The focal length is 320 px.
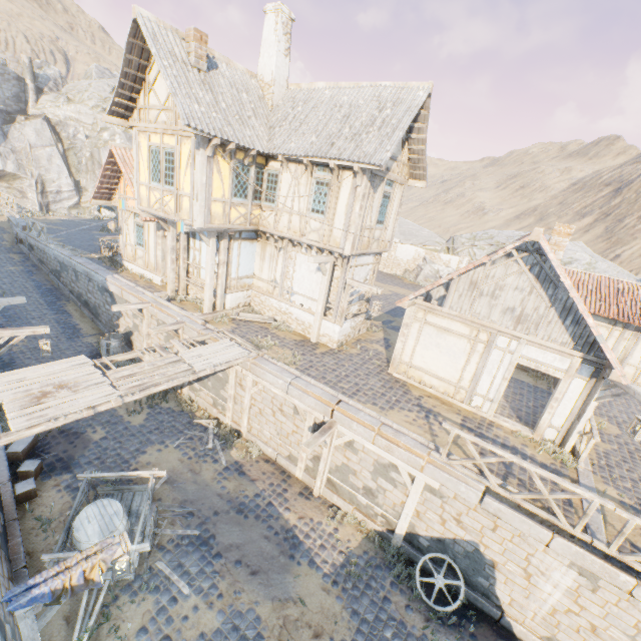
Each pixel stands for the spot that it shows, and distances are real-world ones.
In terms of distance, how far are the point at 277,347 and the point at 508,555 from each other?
925 cm

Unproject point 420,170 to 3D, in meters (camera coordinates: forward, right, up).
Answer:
(13.72, 4.27, 6.41)

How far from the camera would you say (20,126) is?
38.2 meters

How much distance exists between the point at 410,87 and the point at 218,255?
9.58 meters

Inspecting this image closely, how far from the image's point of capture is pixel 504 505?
294 inches

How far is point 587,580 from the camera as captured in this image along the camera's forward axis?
687 centimetres

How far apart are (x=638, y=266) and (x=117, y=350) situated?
54459 mm

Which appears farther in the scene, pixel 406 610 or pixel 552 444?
pixel 552 444

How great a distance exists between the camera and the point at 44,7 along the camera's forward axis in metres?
78.8

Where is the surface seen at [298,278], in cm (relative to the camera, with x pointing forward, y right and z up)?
(1410, -95, 183)

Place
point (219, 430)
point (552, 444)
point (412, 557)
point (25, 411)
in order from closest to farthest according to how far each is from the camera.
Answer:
point (25, 411), point (412, 557), point (552, 444), point (219, 430)

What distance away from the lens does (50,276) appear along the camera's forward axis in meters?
20.0

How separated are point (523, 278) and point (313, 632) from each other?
1046 cm

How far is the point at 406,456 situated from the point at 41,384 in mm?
9563

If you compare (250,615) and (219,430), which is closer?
(250,615)

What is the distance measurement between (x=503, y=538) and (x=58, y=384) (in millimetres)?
11624

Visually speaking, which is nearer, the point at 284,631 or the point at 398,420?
the point at 284,631

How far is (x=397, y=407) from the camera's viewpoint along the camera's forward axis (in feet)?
34.1

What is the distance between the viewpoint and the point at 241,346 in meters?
12.0

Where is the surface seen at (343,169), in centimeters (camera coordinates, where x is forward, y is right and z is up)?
(1127, 79, 530)

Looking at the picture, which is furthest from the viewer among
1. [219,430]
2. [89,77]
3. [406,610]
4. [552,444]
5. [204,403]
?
[89,77]

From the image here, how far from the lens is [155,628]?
22.6 ft

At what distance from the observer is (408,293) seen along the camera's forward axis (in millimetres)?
24891
